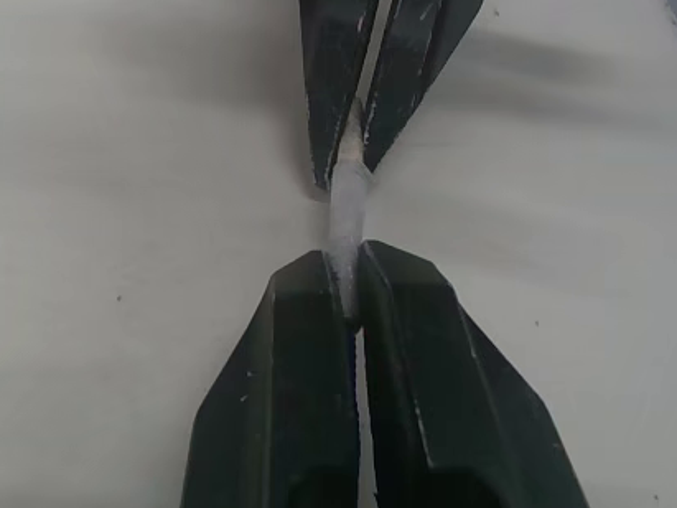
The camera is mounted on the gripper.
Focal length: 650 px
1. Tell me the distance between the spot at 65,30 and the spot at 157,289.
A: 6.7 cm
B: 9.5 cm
A
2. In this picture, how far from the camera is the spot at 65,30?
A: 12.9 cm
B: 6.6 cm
A
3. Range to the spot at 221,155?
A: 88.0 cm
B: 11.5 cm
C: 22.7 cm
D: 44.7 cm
B
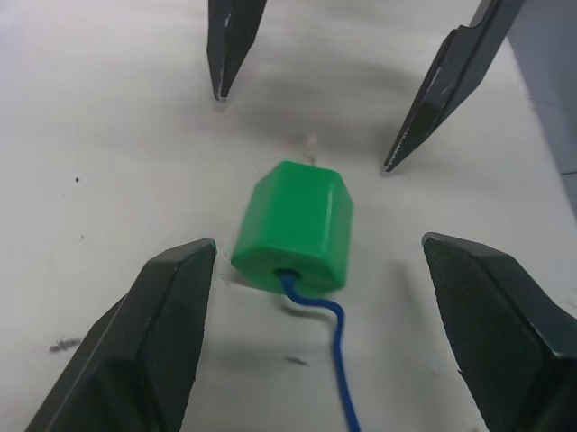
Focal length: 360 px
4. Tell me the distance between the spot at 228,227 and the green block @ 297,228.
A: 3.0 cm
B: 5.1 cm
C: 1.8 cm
A
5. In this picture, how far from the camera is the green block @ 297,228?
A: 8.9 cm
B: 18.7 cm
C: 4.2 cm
A
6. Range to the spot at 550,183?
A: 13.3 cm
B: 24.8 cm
A
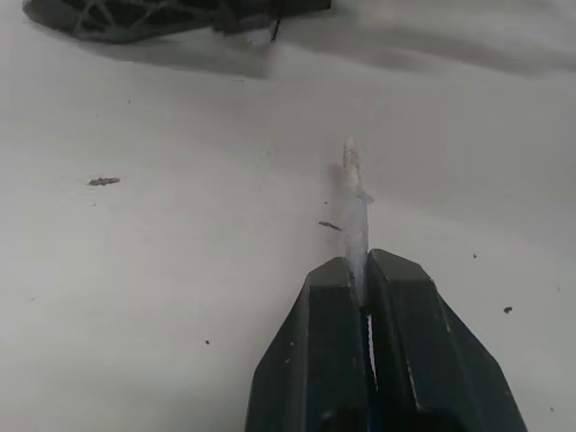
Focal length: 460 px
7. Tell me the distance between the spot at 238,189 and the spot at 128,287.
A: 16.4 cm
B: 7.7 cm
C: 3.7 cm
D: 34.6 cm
C
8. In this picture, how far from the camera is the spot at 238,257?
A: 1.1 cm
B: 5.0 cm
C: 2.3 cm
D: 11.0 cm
D
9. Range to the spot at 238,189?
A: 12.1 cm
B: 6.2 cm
A
